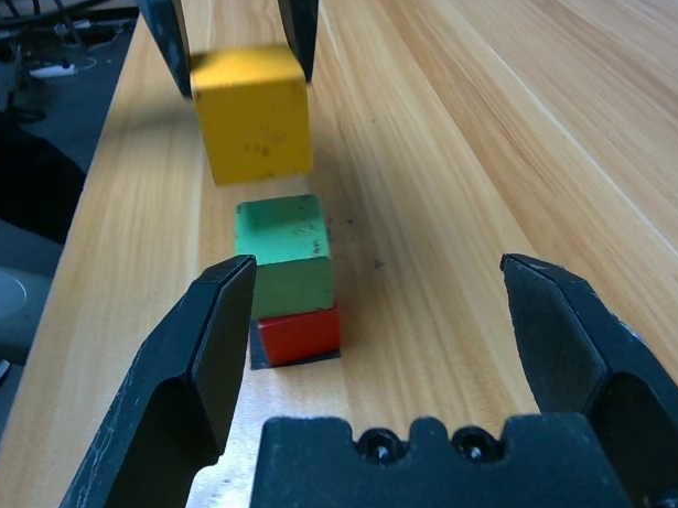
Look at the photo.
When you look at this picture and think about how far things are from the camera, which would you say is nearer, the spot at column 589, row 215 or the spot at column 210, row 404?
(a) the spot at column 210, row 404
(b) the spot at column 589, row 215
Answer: a
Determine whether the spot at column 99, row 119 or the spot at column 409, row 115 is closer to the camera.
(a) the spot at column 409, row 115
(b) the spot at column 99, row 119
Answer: a
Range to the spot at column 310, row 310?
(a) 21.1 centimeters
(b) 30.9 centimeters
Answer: a
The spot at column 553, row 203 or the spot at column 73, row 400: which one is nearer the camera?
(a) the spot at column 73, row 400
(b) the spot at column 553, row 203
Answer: a
